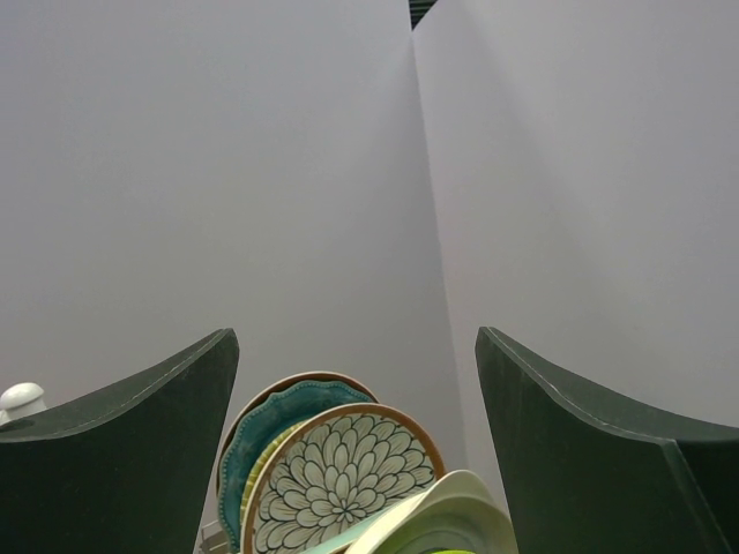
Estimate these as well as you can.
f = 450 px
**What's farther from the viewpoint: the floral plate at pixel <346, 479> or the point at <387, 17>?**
The point at <387, 17>

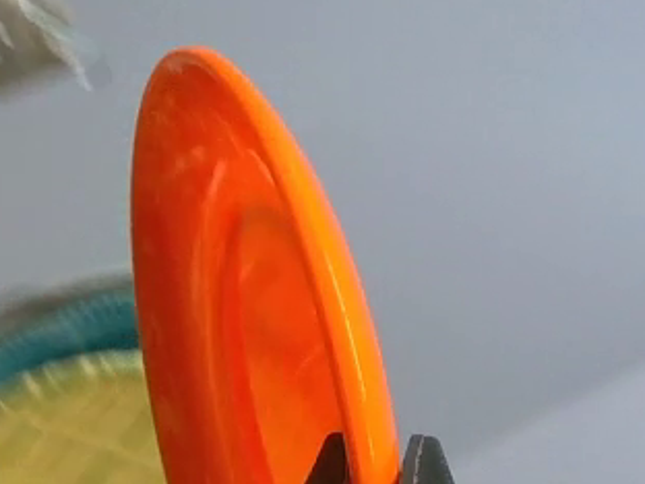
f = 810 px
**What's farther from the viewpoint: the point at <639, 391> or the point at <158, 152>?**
The point at <639, 391>

